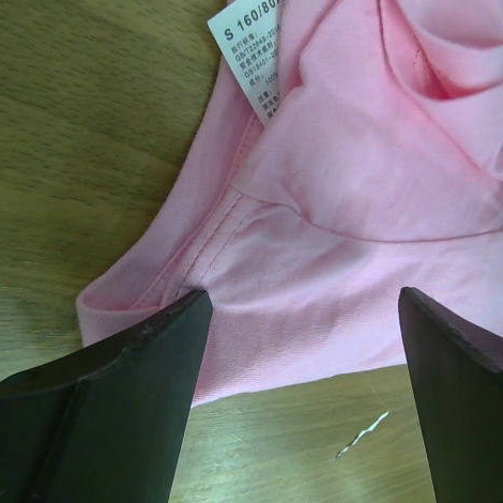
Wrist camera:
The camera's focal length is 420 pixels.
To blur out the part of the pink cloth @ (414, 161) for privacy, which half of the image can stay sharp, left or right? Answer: left
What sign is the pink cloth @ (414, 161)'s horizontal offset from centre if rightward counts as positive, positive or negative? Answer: positive
